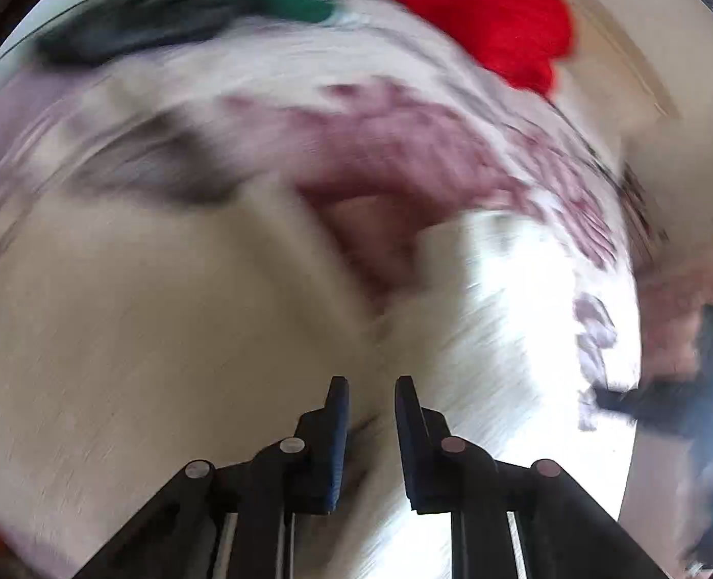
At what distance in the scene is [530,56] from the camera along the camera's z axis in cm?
58.4

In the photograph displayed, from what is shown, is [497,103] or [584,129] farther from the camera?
[584,129]

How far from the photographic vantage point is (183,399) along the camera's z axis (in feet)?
0.583

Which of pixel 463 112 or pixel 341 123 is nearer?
pixel 341 123

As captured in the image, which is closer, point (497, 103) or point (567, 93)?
point (497, 103)

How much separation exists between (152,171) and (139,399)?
0.176m

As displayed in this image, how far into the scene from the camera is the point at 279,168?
251 millimetres

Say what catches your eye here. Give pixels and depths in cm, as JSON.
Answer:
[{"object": "bed", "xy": [394, 160], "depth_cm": 31.7}]

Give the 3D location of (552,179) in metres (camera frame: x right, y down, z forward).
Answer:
(0.410, -0.239, 0.539)

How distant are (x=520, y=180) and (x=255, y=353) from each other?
0.493 meters

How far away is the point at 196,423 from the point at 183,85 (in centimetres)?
31.0

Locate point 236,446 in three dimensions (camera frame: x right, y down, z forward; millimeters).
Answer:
(-83, 105, 182)

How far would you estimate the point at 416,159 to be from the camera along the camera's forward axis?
0.337 metres

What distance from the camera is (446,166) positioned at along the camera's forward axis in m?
0.362

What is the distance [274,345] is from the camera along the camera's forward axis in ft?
0.682

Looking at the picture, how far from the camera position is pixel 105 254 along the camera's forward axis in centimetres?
17.8

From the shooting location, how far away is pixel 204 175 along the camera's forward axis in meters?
0.222

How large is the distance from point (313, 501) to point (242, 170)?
9.59 inches
